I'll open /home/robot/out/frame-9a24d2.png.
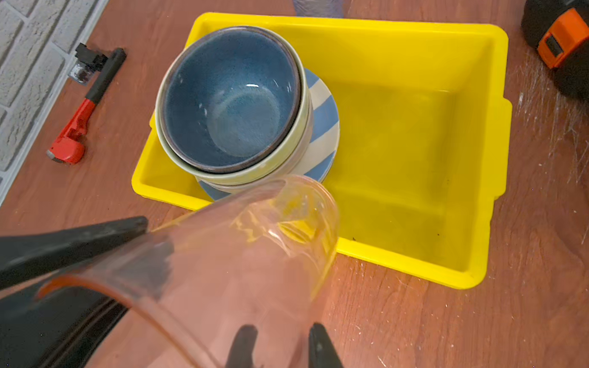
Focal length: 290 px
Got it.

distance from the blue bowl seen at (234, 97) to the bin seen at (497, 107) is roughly 0.259 m
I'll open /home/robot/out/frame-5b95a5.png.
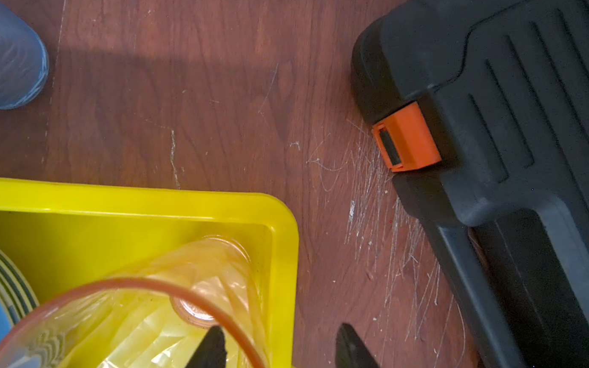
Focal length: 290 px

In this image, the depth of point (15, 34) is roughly 0.182 m.
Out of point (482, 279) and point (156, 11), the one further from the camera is point (156, 11).
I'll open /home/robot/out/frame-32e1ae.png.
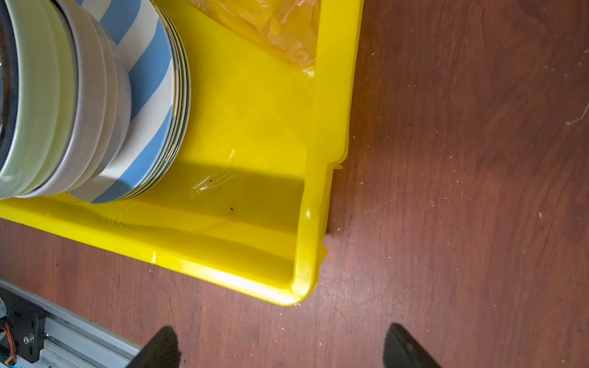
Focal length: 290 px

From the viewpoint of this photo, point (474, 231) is 0.218 m away.
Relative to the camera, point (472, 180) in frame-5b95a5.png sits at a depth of 0.161 m.
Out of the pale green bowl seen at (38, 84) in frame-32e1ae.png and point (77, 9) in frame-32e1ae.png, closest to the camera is the pale green bowl seen at (38, 84) in frame-32e1ae.png.
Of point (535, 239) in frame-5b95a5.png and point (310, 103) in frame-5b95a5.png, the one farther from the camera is point (310, 103) in frame-5b95a5.png.
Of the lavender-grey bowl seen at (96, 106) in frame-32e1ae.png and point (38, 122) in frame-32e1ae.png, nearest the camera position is point (38, 122) in frame-32e1ae.png.
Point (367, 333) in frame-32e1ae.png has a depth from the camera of 0.246 m.
